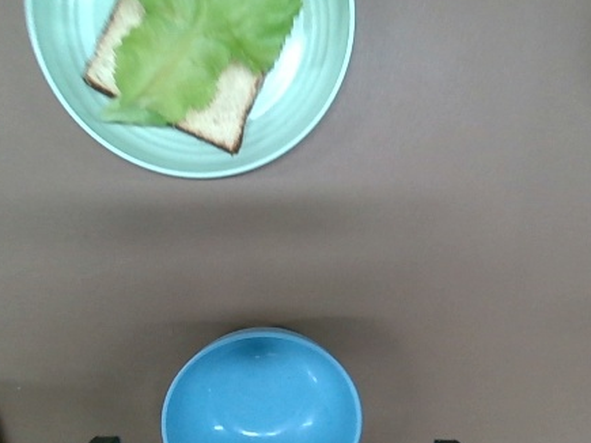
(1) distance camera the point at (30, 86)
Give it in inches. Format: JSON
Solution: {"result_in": 14}
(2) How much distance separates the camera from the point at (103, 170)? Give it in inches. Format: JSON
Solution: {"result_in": 14}
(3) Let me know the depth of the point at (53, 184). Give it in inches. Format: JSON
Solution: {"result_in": 14}
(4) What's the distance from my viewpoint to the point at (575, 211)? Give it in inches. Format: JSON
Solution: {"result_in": 15}
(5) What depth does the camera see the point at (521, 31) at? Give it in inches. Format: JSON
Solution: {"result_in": 14}
